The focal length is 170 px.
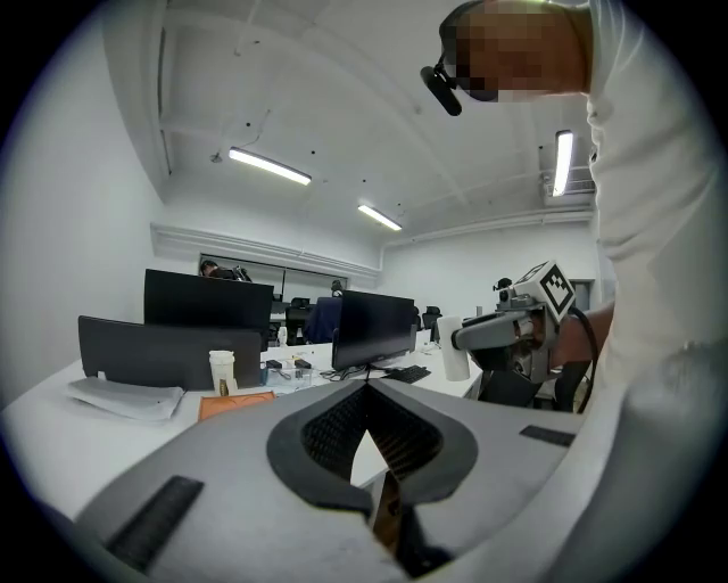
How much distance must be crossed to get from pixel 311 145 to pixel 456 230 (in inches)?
126.28

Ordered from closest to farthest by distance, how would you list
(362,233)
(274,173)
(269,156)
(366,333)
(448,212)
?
1. (366,333)
2. (269,156)
3. (274,173)
4. (448,212)
5. (362,233)

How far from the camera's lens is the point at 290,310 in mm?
2597

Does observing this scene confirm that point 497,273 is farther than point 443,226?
No

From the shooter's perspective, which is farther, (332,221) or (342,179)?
(332,221)

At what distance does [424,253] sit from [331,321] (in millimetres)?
3224

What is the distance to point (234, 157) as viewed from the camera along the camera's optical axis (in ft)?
5.21

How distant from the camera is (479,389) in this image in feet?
3.67

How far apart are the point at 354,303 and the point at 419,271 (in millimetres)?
3632

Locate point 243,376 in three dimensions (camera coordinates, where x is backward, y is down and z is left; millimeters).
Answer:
(-608, 367, 518)

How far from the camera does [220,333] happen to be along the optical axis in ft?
1.82

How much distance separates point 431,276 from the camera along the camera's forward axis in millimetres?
3860

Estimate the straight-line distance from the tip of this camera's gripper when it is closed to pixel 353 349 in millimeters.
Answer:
730

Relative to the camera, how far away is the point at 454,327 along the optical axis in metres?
0.21

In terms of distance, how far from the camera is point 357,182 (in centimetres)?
301.6

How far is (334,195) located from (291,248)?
147.6 centimetres

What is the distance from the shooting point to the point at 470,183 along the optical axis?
2.58 metres

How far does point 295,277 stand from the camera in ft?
12.79

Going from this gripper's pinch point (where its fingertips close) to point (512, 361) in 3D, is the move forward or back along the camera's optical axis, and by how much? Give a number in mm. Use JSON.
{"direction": "forward", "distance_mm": 88}

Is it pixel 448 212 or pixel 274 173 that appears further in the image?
pixel 448 212

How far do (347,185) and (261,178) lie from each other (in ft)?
5.62

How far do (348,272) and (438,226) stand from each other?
2492mm

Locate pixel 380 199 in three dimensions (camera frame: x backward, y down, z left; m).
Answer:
(-3.510, -2.026, -0.365)

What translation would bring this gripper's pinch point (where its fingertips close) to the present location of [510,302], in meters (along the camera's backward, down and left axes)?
(-0.106, -0.037, -0.216)

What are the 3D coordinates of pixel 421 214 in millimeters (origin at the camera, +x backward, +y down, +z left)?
(-3891, -1891, -1412)

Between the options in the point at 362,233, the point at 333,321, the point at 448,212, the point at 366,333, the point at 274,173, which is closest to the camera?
the point at 366,333

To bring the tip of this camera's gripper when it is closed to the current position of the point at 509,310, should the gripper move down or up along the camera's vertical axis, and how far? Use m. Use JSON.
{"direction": "up", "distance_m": 0.025}
